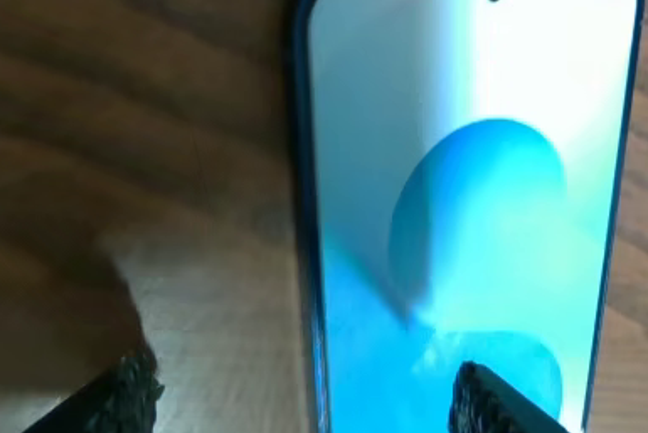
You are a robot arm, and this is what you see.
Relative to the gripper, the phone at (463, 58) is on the right.
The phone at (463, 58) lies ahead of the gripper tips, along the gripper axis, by 1.0 inches.
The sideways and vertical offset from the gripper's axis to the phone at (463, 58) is 1.1 inches to the right and 2.1 inches up.
